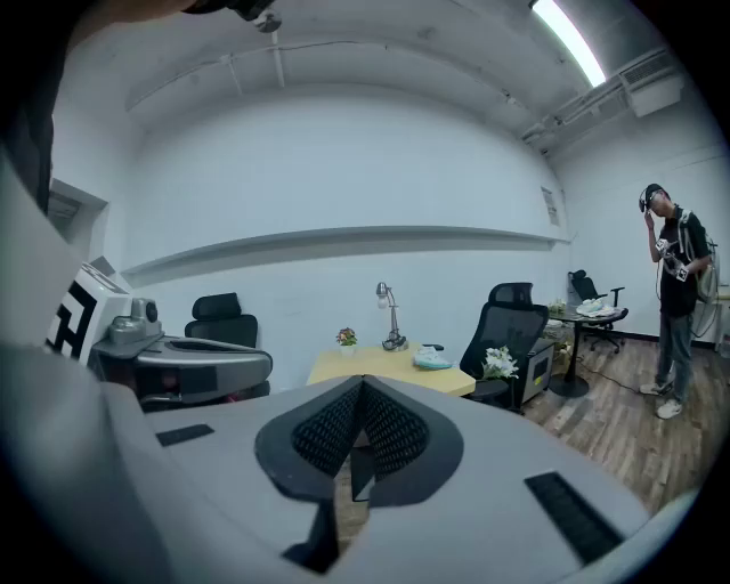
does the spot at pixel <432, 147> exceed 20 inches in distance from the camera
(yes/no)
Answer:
Yes
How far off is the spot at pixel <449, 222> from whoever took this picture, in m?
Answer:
Around 1.207 meters
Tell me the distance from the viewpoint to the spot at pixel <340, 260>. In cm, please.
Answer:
Around 119.5 centimeters
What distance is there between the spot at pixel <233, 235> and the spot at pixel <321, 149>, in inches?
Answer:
Around 32.5 inches
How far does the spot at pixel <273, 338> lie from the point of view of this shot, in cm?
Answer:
Around 110.3 centimeters
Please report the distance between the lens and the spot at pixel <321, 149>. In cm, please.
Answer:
Around 97.9 centimeters
